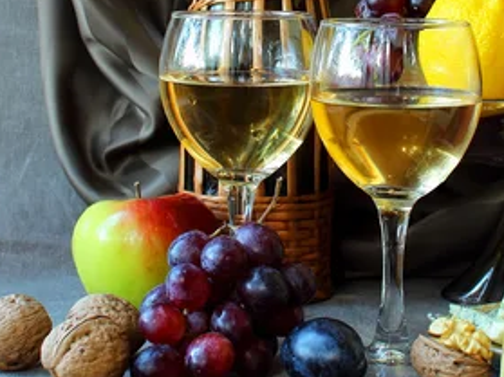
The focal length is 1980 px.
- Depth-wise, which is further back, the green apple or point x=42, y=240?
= point x=42, y=240
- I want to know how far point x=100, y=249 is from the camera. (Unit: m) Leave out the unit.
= 1.050
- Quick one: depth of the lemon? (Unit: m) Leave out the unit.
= 1.029
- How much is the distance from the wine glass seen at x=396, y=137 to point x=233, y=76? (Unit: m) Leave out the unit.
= 0.114
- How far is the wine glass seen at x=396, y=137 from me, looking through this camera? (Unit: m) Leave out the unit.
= 0.924
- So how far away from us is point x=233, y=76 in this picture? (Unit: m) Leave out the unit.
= 1.001
